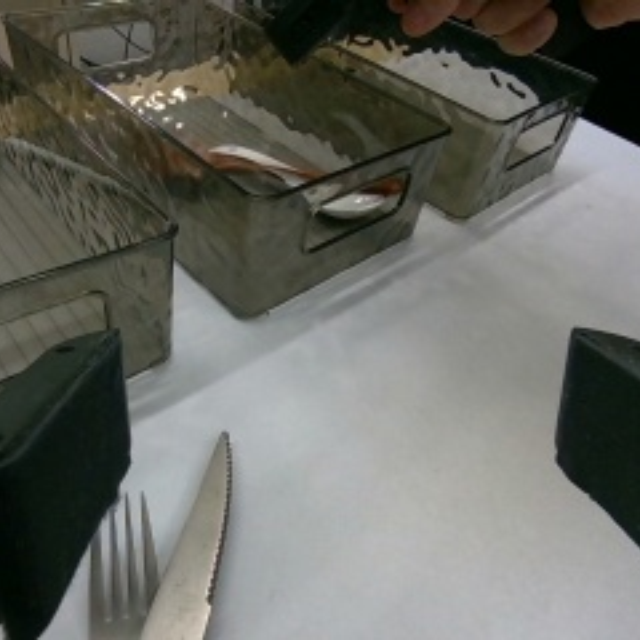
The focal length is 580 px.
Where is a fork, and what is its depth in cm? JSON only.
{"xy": [121, 606], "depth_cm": 19.4}
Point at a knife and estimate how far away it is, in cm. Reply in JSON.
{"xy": [180, 609], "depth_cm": 19.8}
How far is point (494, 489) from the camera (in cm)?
25.5
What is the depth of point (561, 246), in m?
0.41
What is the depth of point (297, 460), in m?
0.25
